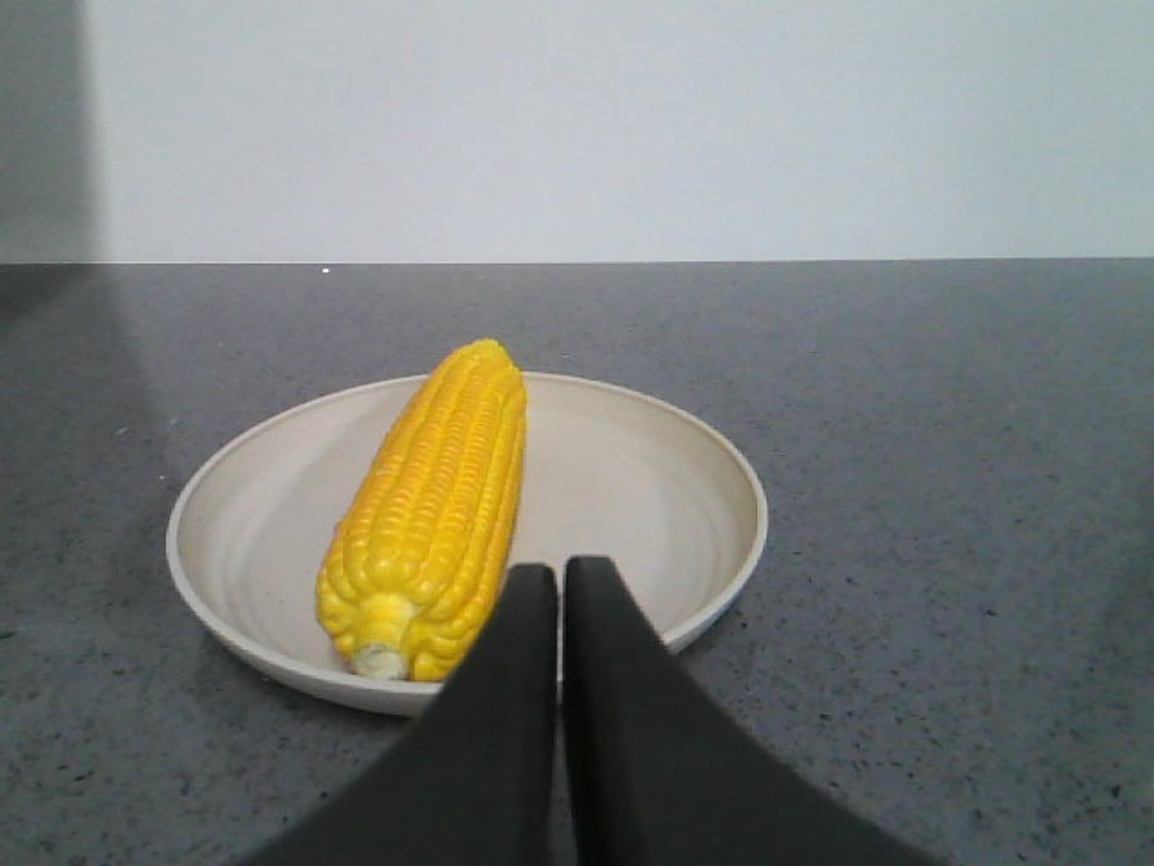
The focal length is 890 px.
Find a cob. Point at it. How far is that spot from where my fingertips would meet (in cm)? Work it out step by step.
Where the fingertips would meet: pixel (559, 611), depth ≈ 12.0 cm
Cob: pixel (410, 576), depth ≈ 23.0 cm
Forward = object depth - fingertip depth = 23.0 - 12.0 = 11.0 cm
Right of the fingertips ≈ -3.8 cm
Down from the fingertips ≈ 1.8 cm
Distance = √(forward² + right² + down²) = √(11.0² + (-3.8)² + 1.8²) = 11.8 cm
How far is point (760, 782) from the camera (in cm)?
6.7
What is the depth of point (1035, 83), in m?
0.607
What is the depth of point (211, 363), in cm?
45.2
